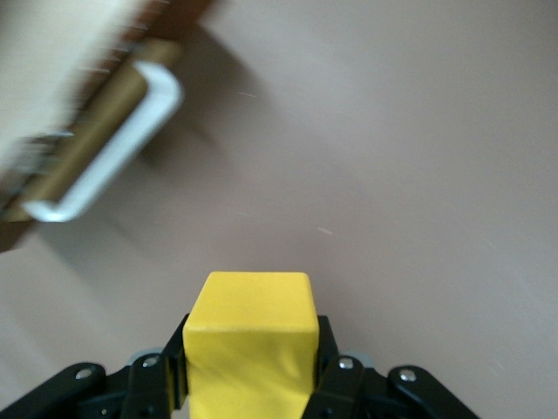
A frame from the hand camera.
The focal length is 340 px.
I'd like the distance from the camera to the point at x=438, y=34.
Roughly 38 cm
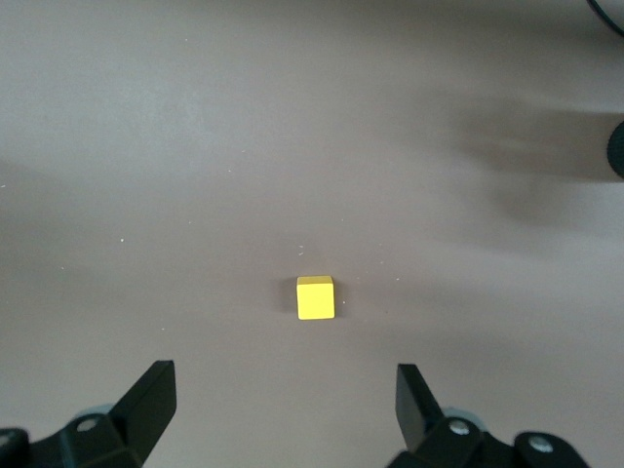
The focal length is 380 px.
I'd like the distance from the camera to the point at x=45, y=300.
Roughly 57 cm
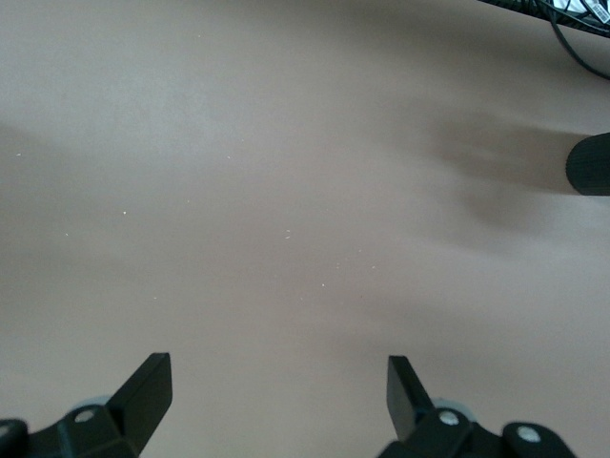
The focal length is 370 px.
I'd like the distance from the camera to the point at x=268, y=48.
Roughly 57 cm
